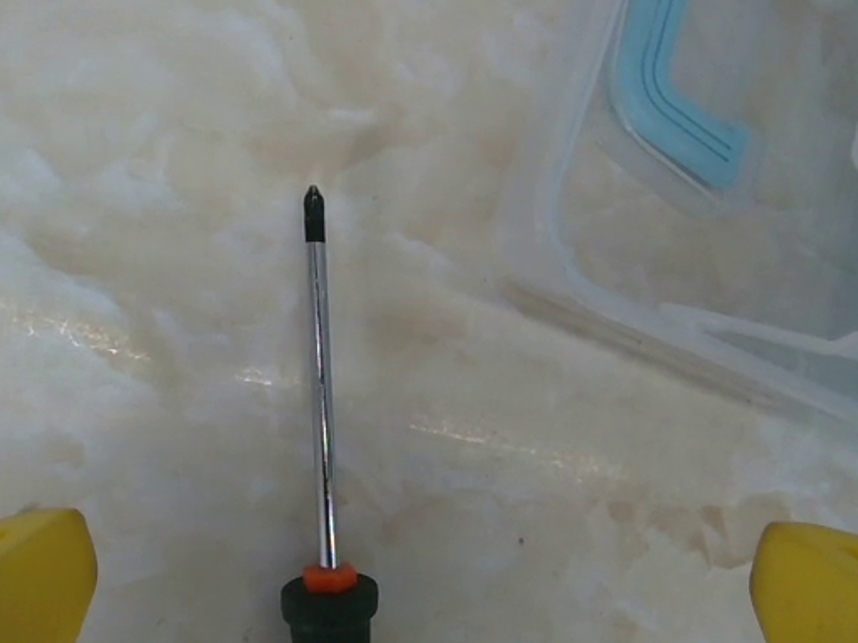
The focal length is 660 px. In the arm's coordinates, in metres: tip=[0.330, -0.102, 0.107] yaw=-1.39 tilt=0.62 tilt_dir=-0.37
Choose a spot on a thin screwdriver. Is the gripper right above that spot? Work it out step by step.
Thin screwdriver: at (326, 605)
Spot straight below the gripper: (303, 455)
Error right in the picture ~ 0.003 m
Error up in the picture ~ -0.034 m
Picture right, in the arm's axes = (cos(yaw), sin(yaw)) = (cos(-1.39), sin(-1.39)) = (0.180, -0.984)
Picture up, in the arm's axes = (-sin(yaw), cos(yaw)) = (0.984, 0.180)
Move = error right * picture right + error up * picture up = 0.003 * (0.180, -0.984) + (-0.034) * (0.984, 0.180) = (-0.033, -0.009) m
New position = tip + move = (0.330, -0.102) + (-0.033, -0.009) = (0.297, -0.111) m
Length of the move = sqrt((-0.033)**2 + (-0.009)**2) = 0.034 m
Lined up (within 0.02 m)? 0.034 >= 0.02, so no
